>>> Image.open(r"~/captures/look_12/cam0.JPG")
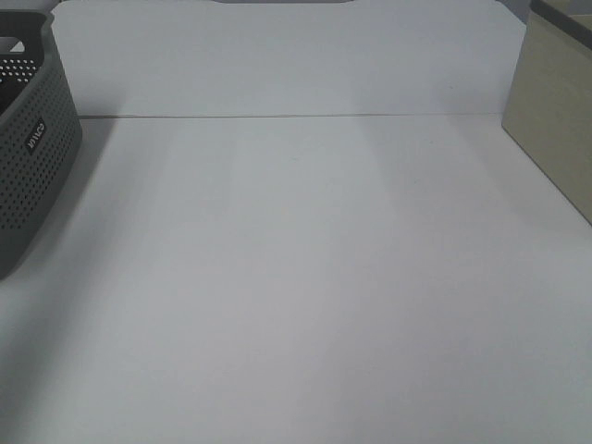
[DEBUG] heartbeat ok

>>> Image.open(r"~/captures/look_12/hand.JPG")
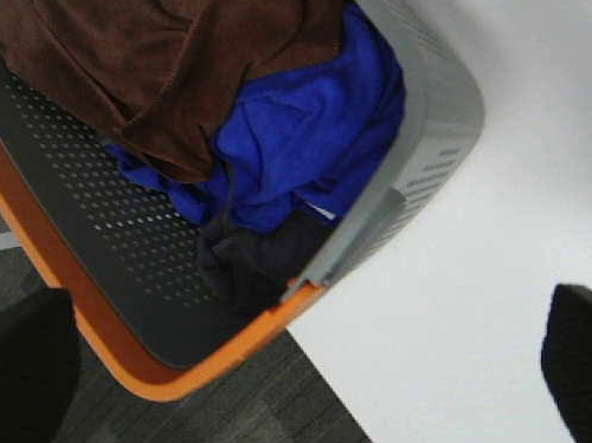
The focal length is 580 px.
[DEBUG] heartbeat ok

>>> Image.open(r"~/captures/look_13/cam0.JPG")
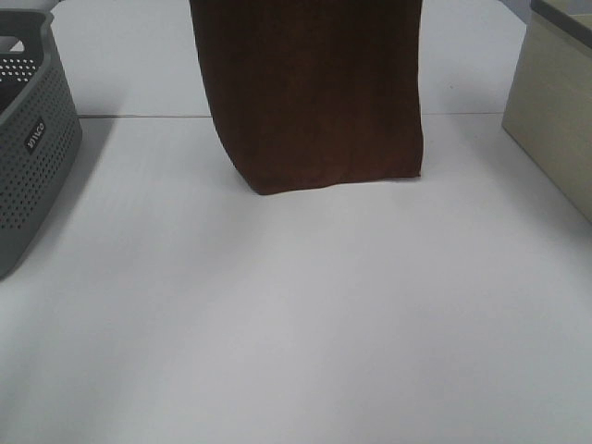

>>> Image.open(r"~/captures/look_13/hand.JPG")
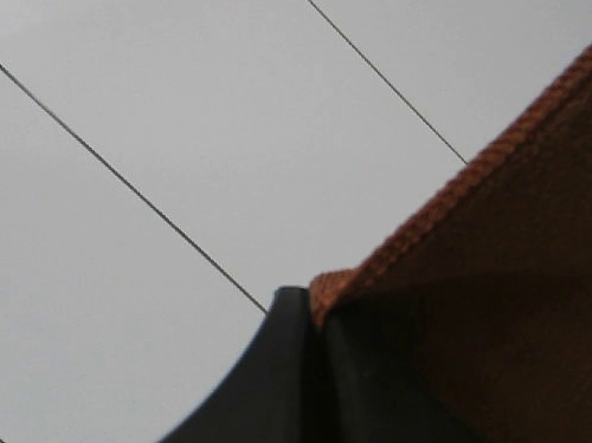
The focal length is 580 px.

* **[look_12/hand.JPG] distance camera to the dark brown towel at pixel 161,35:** 17.0 in
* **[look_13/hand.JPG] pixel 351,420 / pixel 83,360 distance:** 28.2 in
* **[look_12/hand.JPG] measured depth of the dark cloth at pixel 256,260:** 17.3 in
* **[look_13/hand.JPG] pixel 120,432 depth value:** 29.5 in
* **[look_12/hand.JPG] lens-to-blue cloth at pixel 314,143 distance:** 15.6 in
